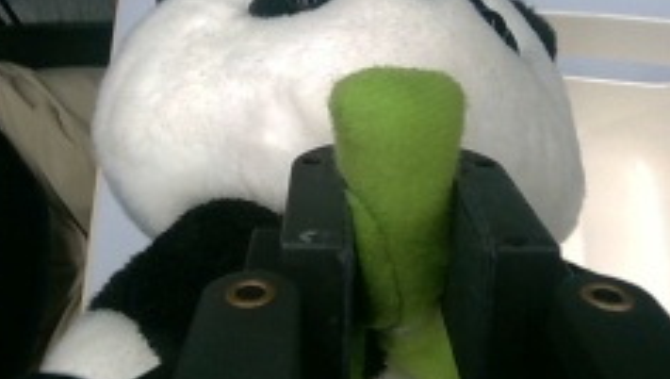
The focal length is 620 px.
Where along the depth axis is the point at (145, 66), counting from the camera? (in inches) I'd estimate 6.0 inches.
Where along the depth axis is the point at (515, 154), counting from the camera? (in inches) I'd estimate 5.5 inches.
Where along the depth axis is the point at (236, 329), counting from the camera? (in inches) I'd estimate 2.6 inches.
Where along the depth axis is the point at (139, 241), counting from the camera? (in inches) I'd estimate 15.1 inches.
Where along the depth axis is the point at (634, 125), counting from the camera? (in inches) I'd estimate 14.6 inches.
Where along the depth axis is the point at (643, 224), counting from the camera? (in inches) I'd estimate 15.6 inches.
